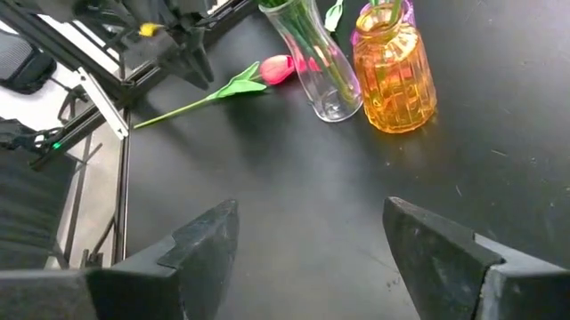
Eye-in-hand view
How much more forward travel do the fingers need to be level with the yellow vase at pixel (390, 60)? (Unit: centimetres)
14.0 centimetres
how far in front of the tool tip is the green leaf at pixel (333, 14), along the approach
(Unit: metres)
0.379 metres
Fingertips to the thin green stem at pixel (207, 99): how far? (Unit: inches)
16.1 inches
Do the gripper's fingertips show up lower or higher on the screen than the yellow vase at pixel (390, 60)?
Lower
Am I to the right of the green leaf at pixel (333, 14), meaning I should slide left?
No
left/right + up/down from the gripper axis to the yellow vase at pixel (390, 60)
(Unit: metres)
Right: 0.066 metres, up: 0.050 metres
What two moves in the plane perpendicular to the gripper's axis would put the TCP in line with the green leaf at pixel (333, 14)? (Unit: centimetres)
Right: 5.2 centimetres, up: 10.8 centimetres
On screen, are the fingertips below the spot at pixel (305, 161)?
Yes
